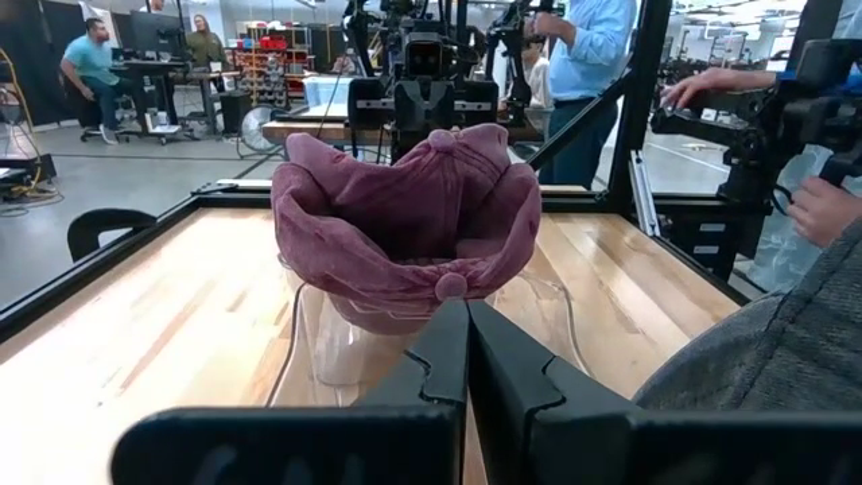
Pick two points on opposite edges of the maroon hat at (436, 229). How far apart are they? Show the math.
Real size ~ 14.5 cm
Opposite edges: (277, 238), (539, 224)
Size in pixels = sqrt((539 - 277)**2 + (238 - 224)**2) = 262 px
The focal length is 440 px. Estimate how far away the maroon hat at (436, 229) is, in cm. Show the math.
Depth = focal length * real size / size in pixels = 440 * 14.5 / 262 = 24.4 cm
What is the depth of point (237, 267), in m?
0.540
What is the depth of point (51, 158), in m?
4.013
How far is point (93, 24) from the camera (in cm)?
416.9
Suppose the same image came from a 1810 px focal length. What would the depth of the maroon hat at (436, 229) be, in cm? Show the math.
Depth = focal length * real size / size in pixels = 1810 * 14.5 / 262 = 100.2 cm
